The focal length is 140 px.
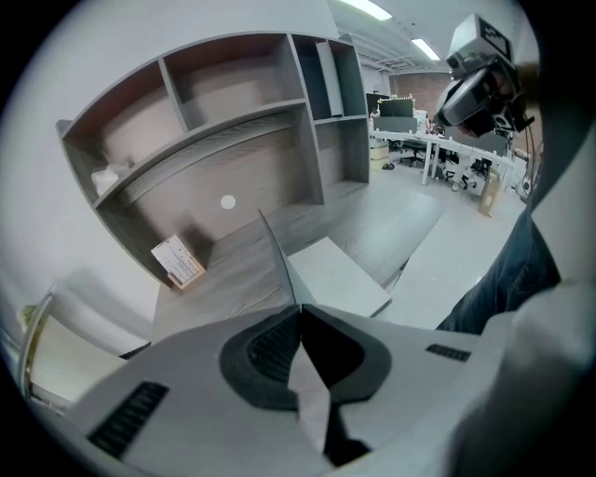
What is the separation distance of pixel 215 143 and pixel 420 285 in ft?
4.536

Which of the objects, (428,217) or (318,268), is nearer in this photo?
(318,268)

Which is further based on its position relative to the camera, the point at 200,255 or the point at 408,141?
the point at 408,141

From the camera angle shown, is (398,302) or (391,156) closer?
(398,302)

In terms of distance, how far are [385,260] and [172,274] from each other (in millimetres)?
573

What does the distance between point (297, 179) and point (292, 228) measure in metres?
0.229

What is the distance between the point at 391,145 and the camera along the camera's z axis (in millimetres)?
3364

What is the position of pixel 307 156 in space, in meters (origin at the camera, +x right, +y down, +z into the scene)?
(0.025, -0.270, 0.426)

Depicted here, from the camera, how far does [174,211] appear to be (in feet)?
1.194

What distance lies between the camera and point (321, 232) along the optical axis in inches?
15.66

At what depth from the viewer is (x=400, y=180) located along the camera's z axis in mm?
2019

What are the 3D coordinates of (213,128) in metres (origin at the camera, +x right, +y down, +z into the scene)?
(-0.200, -0.253, 0.244)

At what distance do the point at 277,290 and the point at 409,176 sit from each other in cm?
299.7

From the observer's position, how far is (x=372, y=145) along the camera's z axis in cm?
231.1

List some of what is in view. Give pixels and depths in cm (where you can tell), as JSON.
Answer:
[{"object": "cover", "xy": [277, 256]}, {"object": "white page", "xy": [334, 276], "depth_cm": 27.9}]

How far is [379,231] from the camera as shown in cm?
34.9

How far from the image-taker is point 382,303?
0.214 m

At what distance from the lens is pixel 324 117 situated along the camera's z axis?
39.7 centimetres
